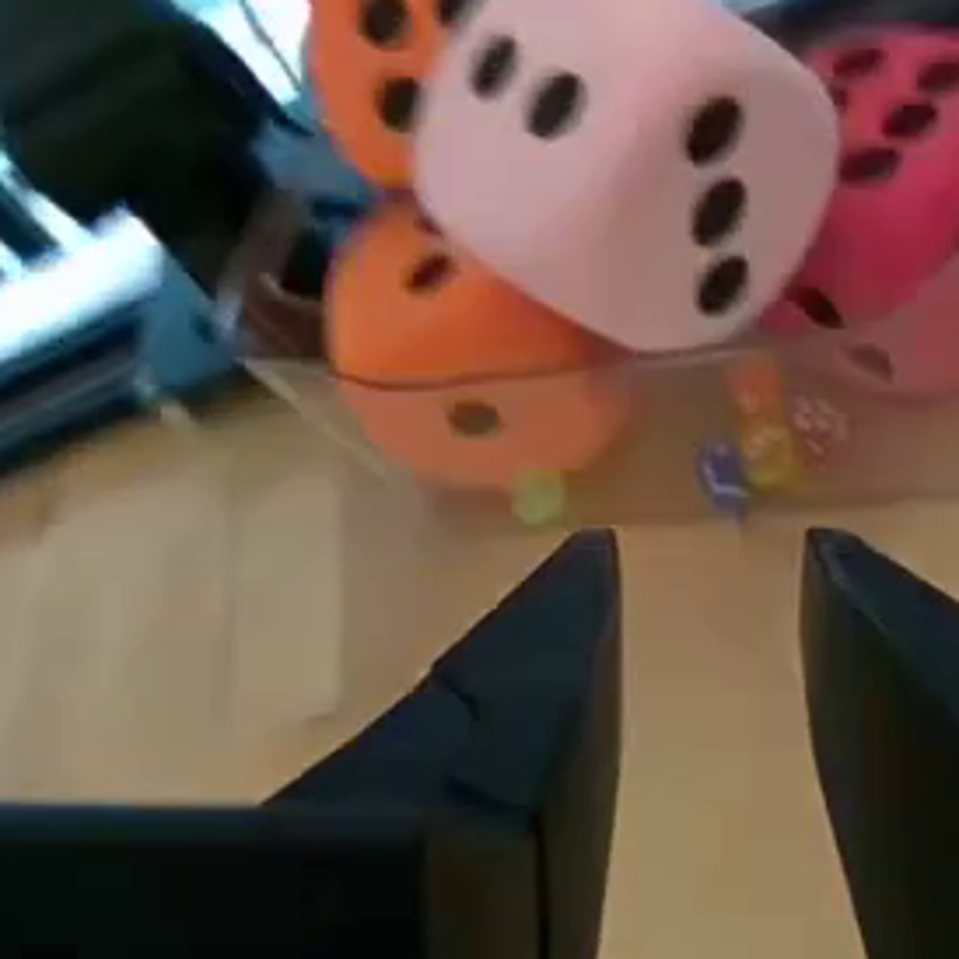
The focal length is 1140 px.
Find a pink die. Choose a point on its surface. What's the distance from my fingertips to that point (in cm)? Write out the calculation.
Where the fingertips would meet: pixel (697, 580), depth: about 11.0 cm
Pink die: pixel (631, 127), depth: about 25.3 cm
Forward = object depth - fingertip depth = 25.3 - 11.0 = 14.3 cm
Right of the fingertips: about -0.1 cm
Down from the fingertips: about -7.6 cm
Distance = sqrt(forward^2 + right^2 + down^2) = sqrt(14.3^2 + (-0.1)^2 + (-7.6)^2) = 16.2 cm
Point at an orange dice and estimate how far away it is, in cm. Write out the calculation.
Pixel: (484, 393)
Opposite edges: (330, 283), (588, 463)
Apparent size = sqrt((588 - 330)^2 + (463 - 283)^2) = 315 px
Physical size: about 10.1 cm
Depth = focal length * physical size / apparent size = 1140 * 10.1 / 315 = 36.6 cm
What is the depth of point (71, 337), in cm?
55.7
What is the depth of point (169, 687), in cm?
41.0
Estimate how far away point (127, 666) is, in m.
0.425
